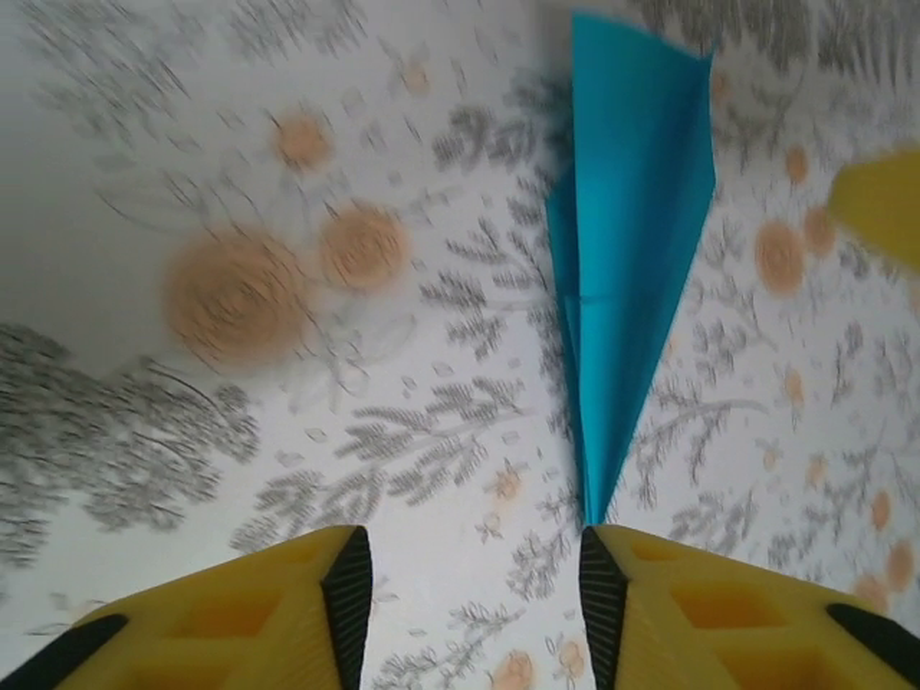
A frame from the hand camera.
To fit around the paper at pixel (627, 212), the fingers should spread 2.1 inches.
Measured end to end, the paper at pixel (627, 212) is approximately 7.6 inches.
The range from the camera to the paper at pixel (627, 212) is 8.5 inches.
